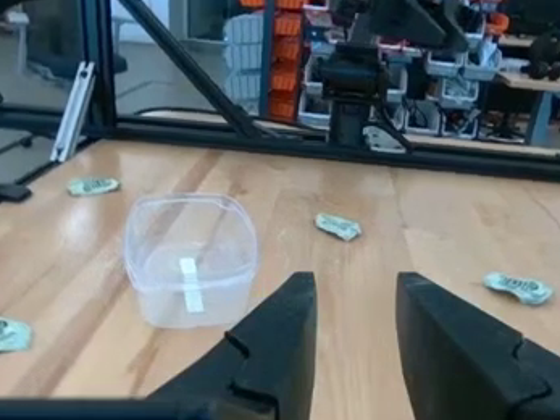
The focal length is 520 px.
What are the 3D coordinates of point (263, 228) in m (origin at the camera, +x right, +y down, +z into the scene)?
(-0.016, 0.019, 0.528)

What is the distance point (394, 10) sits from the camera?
510 millimetres

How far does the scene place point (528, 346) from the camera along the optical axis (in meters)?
0.071

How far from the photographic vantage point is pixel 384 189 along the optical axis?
0.651 m

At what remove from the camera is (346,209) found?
58.9 centimetres

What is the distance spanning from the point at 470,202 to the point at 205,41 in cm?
444.0

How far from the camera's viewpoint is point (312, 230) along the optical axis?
53.0cm

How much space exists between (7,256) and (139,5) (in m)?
0.410

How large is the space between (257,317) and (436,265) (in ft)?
1.380

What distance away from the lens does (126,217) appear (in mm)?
534

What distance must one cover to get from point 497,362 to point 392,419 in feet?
0.856

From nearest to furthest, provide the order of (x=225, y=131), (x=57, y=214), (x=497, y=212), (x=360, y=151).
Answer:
(x=57, y=214) → (x=497, y=212) → (x=360, y=151) → (x=225, y=131)

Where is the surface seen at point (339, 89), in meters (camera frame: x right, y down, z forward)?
(0.082, -0.163, 0.707)

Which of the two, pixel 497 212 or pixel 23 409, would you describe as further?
pixel 497 212

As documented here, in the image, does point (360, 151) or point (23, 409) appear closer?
point (23, 409)

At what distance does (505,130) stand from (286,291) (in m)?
2.752

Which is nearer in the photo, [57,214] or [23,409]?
[23,409]

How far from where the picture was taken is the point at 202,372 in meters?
0.065

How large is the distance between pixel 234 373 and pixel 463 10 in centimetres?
60.5

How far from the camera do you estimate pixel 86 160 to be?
0.686 metres

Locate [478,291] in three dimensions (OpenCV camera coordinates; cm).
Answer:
(16.9, 6.9, 43.7)

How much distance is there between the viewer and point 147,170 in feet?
2.172

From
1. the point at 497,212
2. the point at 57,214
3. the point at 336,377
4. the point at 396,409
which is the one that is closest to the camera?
the point at 396,409
